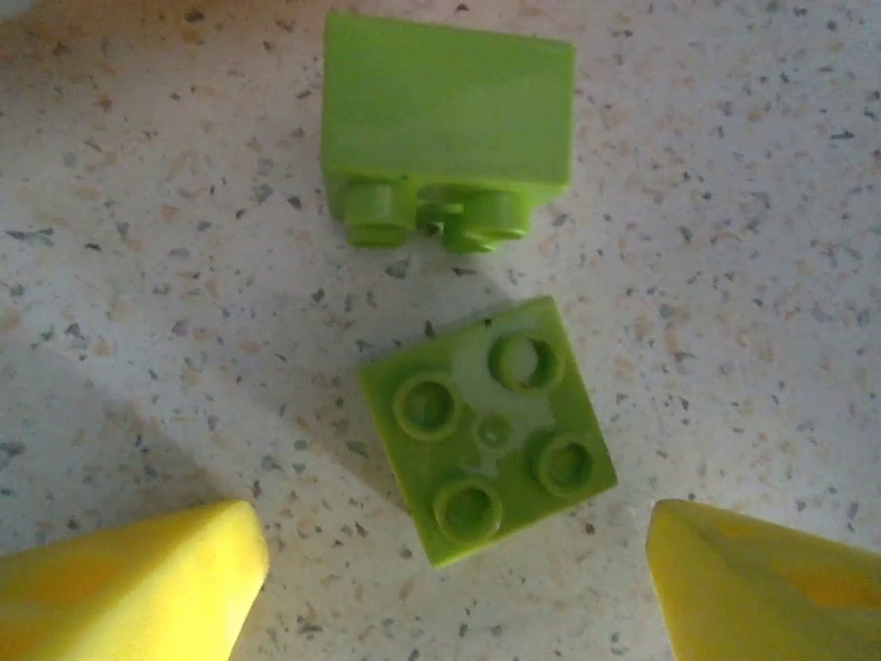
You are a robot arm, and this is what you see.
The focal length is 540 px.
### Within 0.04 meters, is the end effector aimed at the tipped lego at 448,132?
no

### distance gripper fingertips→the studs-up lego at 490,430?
approx. 26 millimeters

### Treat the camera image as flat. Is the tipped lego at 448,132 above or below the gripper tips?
above

